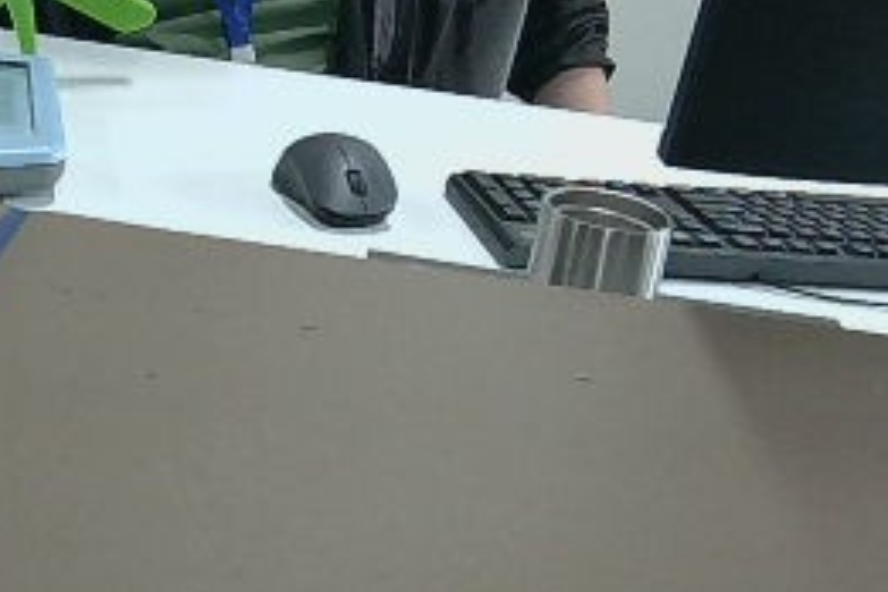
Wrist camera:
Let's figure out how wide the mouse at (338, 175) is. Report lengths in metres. Roughly 0.078 m
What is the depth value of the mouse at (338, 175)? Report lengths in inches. Roughly 39.3 in
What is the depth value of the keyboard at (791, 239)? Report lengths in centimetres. Roughly 101.4 cm
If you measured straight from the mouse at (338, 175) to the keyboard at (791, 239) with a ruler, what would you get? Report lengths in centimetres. Roughly 29.5 cm
